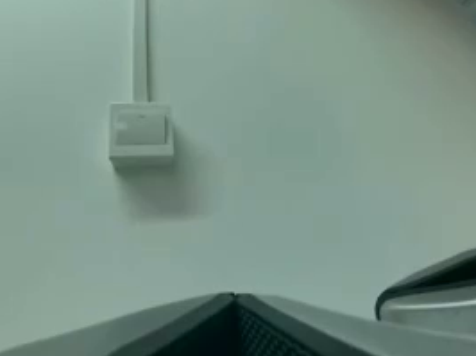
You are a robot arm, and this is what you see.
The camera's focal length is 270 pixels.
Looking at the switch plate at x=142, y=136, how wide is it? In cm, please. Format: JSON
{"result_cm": 8.2}
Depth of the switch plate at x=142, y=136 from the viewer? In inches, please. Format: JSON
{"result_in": 13.5}
